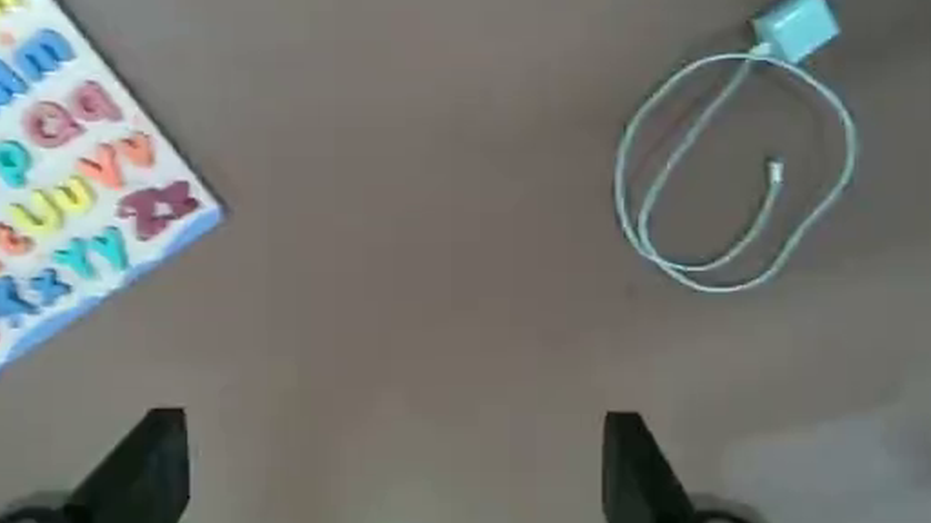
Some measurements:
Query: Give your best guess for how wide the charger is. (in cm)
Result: Approx. 19.7 centimetres
